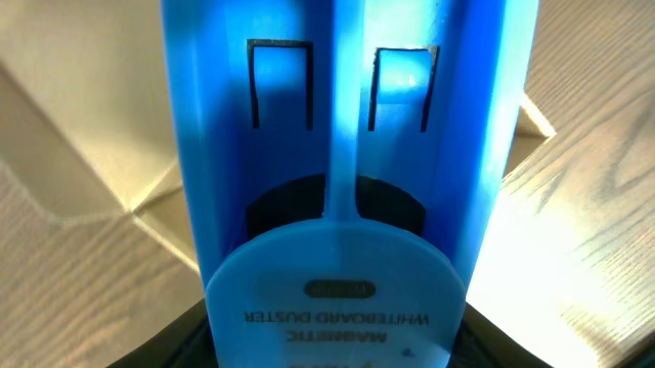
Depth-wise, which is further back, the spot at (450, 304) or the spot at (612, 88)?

Looks like the spot at (612, 88).

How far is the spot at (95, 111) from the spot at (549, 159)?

I'd say 331 mm.

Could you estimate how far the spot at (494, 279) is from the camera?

Around 303 mm.

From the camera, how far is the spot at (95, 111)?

Its depth is about 177 mm.

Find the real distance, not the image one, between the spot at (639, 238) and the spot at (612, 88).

They're about 141 mm apart.

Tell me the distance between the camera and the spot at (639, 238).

Close to 301 mm.

